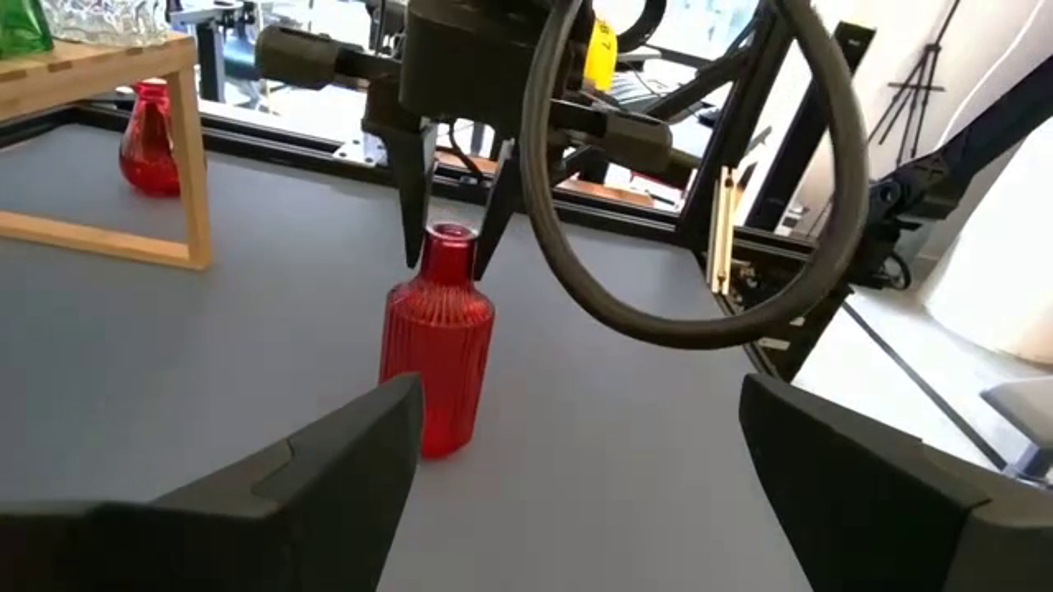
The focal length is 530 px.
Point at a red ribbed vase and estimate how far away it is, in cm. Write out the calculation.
Position in the image: (438, 365)
Opposite edges: (384, 332), (488, 349)
Apparent size = √((488 − 384)² + (349 − 332)²) = 105 px
Physical size ≈ 5.5 cm
Distance = focal length × physical size / apparent size = 530 × 5.5 / 105 = 27.8 cm
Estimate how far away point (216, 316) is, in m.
0.371
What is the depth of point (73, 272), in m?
0.374
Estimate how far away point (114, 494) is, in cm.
25.1
